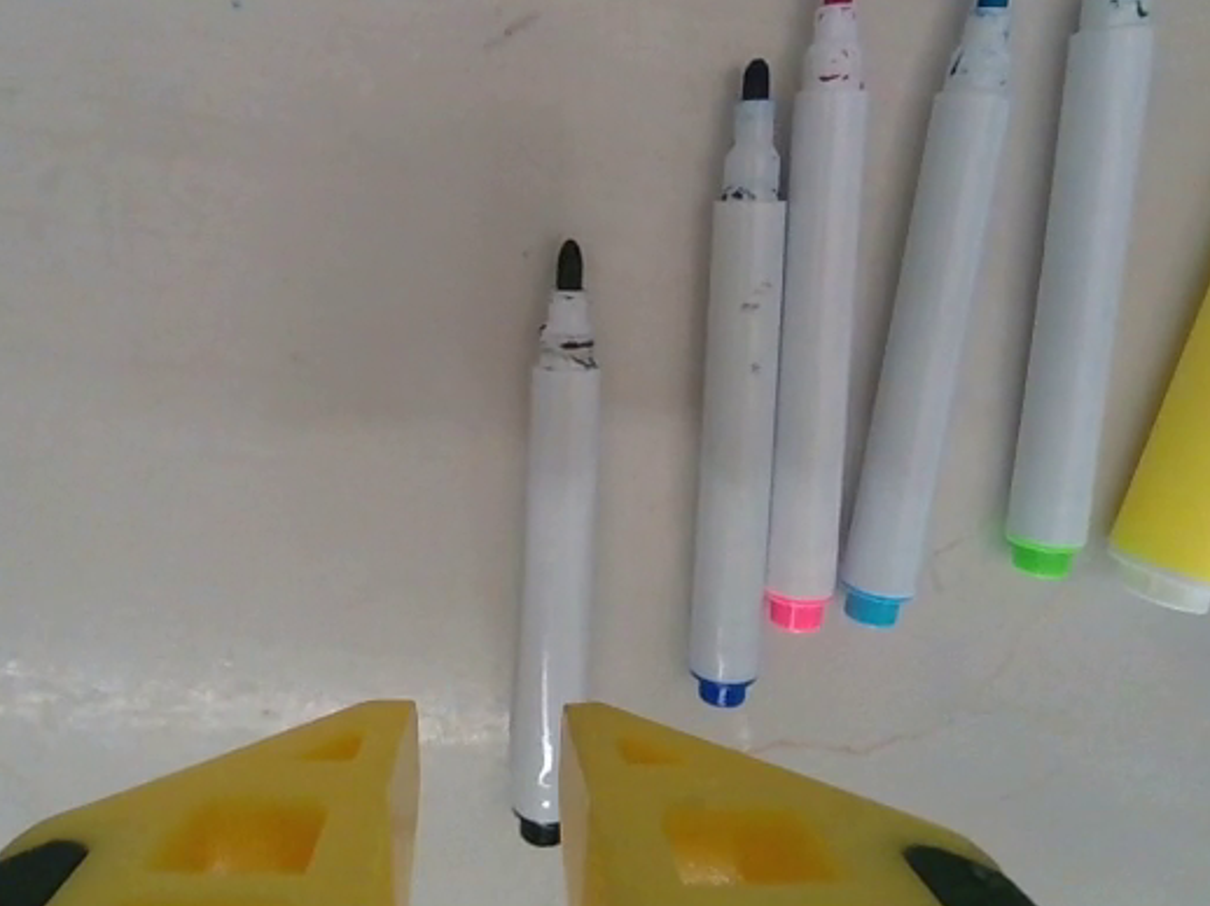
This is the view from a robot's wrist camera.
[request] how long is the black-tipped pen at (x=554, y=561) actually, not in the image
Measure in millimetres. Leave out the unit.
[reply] 88
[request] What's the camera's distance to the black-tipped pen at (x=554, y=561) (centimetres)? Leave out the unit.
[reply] 13.1
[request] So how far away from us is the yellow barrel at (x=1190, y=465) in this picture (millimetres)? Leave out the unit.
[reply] 121
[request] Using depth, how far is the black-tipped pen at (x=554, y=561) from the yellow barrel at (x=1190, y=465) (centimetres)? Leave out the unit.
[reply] 8.6
